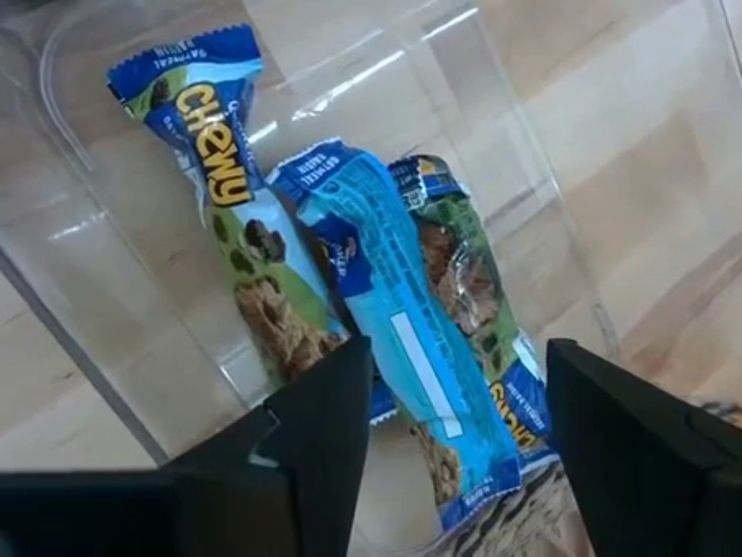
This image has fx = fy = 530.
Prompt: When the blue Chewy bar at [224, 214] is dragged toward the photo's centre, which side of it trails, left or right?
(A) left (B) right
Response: (A)

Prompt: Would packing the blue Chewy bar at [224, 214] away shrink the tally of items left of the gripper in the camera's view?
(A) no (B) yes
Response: (B)

